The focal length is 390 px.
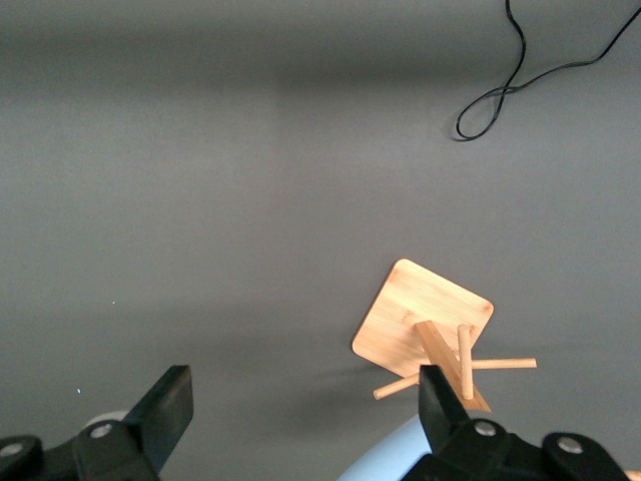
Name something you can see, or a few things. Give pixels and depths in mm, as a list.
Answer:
- rack [425, 326]: 552 mm
- cup [401, 456]: 285 mm

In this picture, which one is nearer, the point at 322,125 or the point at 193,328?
the point at 322,125

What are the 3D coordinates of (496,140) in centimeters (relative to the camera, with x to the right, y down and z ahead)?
(24.6, -14.4, 54.8)

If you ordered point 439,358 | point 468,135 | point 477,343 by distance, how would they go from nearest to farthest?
1. point 439,358
2. point 468,135
3. point 477,343

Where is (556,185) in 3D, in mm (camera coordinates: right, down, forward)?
(335, -81, 552)

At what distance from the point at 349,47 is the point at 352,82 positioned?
48 millimetres

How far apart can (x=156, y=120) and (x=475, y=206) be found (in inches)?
18.88

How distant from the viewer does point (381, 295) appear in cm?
57.0

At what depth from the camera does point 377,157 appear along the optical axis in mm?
557

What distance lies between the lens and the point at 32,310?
0.60 metres

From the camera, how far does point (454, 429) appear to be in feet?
0.37

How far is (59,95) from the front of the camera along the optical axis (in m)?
0.56

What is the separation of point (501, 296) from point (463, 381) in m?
0.26

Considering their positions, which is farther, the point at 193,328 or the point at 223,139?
the point at 193,328

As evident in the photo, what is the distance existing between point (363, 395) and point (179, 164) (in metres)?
0.45

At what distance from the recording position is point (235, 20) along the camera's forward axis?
541 millimetres

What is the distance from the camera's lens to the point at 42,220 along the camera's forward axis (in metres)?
0.58

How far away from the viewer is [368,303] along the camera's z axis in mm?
583
